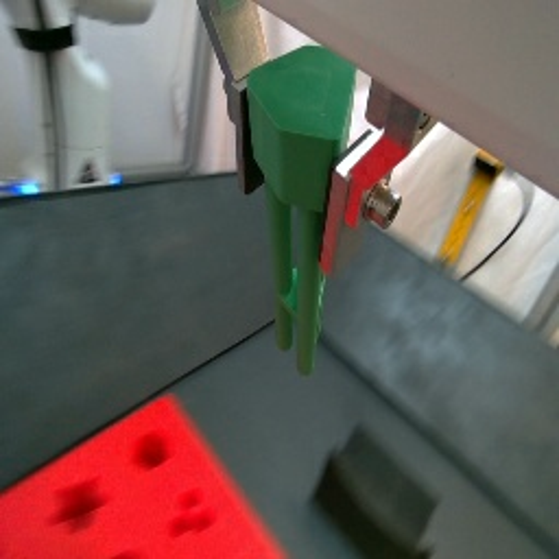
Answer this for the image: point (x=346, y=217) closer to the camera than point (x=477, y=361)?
yep
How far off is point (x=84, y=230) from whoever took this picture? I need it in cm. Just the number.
41.0
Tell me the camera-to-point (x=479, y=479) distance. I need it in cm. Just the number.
50.4
